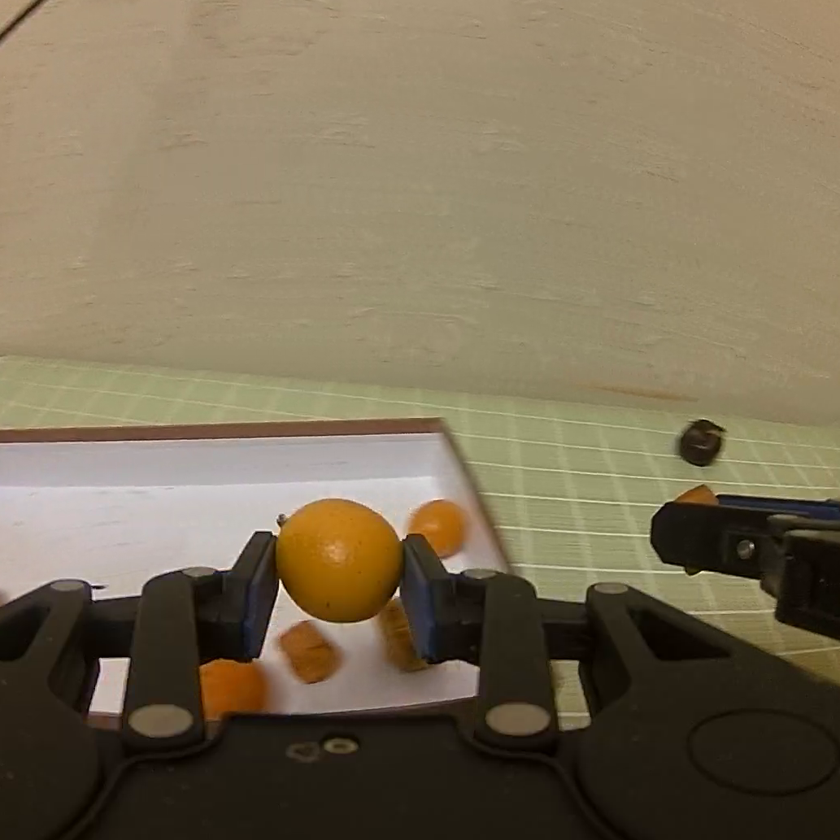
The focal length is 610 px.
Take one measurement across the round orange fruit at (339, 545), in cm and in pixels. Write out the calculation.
Physical size: about 3.1 cm
Opposite edges: (339, 498), (339, 623)
Size in pixels = 623 - 498 = 125 px
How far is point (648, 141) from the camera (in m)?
0.417
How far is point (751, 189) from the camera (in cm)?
41.5
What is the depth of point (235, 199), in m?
0.490
